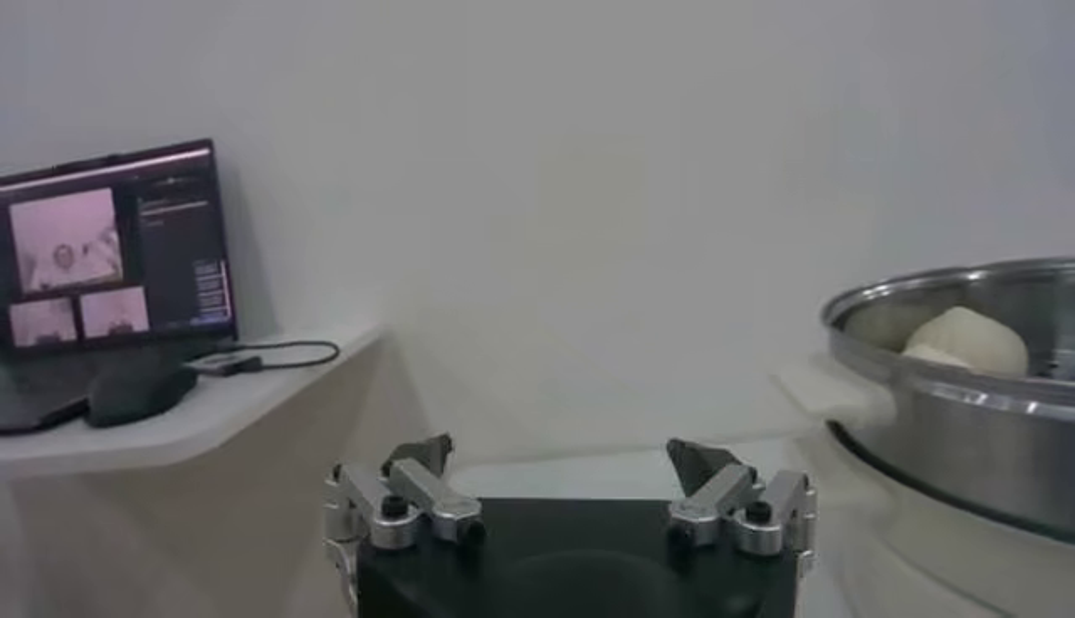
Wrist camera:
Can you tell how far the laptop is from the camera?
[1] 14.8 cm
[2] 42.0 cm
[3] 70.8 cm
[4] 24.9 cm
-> [3] 70.8 cm
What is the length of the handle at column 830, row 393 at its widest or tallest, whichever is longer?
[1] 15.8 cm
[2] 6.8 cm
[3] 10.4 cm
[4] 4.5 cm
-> [2] 6.8 cm
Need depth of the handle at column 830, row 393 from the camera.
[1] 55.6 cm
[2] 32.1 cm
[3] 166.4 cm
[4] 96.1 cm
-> [2] 32.1 cm
